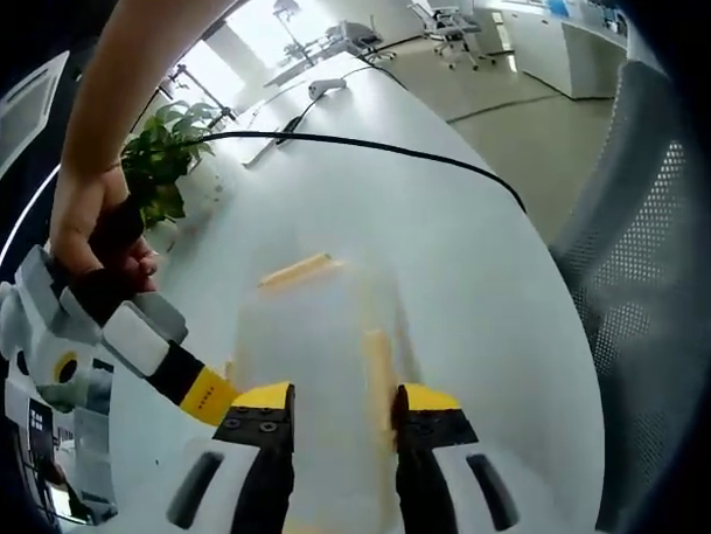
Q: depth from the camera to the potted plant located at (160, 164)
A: ~37.7 cm
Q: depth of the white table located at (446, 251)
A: ~20.4 cm
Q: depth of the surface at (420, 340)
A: ~17.8 cm
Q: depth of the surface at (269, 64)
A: ~272.7 cm
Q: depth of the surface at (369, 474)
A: ~13.0 cm
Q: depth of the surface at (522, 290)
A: ~15.6 cm
